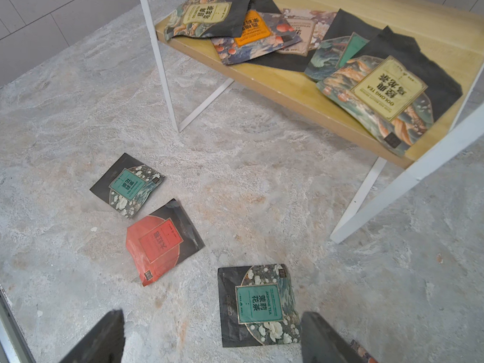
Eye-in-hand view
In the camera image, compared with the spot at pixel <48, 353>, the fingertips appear higher.
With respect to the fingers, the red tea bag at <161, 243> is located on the left.
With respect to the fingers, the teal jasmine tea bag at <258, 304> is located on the right.
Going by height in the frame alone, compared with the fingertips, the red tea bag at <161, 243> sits higher.
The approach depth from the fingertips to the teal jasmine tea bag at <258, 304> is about 13.1 cm.
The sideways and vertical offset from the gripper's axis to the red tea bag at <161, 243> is 6.8 cm to the left and 12.3 cm down.
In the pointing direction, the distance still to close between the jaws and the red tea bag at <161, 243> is 19.3 cm.
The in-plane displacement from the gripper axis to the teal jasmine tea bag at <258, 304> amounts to 5.3 cm to the right and 15.5 cm down.
